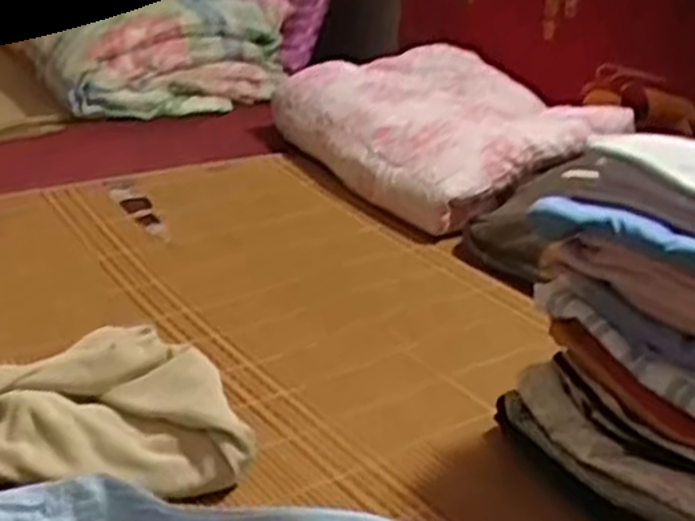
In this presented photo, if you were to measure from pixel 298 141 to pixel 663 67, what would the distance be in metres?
0.570

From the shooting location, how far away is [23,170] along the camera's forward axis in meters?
1.397

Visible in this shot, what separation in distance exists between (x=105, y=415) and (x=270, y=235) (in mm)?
503

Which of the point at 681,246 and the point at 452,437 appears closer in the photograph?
the point at 681,246

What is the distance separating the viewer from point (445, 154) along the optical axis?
124.2 cm

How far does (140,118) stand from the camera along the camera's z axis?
1.569 m

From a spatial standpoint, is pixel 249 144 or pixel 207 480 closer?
pixel 207 480

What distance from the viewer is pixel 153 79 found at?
5.152ft

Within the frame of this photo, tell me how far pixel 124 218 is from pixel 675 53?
836mm

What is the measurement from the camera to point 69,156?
145.2 centimetres

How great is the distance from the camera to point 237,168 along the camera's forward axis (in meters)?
1.320

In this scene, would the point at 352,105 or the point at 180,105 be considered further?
the point at 180,105

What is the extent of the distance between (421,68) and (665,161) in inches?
34.84

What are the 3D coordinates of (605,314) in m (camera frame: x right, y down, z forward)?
(0.203, 0.042, 0.737)

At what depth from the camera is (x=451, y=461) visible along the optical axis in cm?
84.0

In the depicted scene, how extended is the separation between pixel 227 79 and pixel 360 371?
840mm

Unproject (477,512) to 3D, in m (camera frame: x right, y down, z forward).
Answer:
(0.113, 0.218, 0.815)

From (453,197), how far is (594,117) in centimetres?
28.4

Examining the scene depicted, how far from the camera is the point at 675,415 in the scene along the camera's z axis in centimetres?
67.9

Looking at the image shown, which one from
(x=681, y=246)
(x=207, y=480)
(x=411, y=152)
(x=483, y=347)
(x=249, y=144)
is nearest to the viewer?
(x=681, y=246)

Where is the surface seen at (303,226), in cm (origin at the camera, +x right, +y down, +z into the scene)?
(-5.7, -4.5, 124.7)

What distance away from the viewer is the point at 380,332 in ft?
3.406

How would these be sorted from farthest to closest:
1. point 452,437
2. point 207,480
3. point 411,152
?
point 411,152 > point 452,437 > point 207,480
